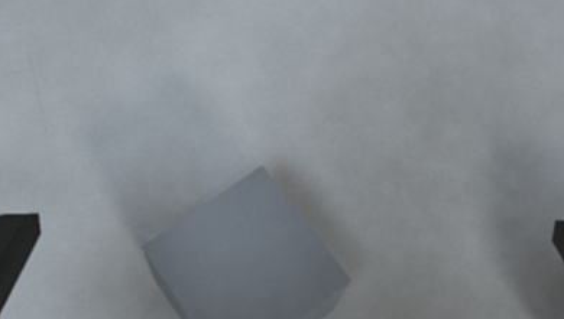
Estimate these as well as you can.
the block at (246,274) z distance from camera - 20 cm
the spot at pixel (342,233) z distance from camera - 24 cm
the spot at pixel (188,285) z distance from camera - 20 cm
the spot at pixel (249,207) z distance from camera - 21 cm
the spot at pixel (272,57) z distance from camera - 27 cm
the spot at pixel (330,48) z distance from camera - 27 cm
